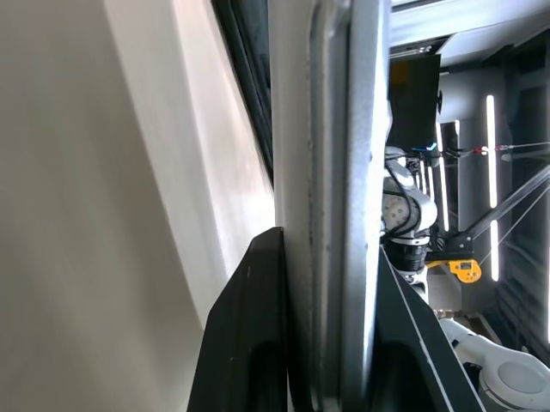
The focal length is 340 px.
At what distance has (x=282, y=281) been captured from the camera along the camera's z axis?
0.225ft

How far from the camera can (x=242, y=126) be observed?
0.370m

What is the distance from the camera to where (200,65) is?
0.277 m

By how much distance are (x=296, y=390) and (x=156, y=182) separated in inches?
5.86

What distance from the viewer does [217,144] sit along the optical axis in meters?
0.289

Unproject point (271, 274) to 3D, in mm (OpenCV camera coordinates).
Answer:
(0, 14, 70)

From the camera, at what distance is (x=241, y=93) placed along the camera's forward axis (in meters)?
0.384

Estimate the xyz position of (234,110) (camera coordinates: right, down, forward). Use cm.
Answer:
(-4.0, -9.8, 35.1)

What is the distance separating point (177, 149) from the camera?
219 millimetres

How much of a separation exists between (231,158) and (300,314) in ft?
0.880

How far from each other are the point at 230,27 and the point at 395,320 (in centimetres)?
35.4

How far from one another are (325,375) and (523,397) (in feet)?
1.392

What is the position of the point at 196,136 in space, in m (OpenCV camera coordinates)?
(-0.056, -0.050, 0.249)

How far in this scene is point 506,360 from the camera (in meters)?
0.381

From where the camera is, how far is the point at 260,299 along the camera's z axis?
0.214 feet

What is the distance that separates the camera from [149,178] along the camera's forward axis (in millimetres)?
184
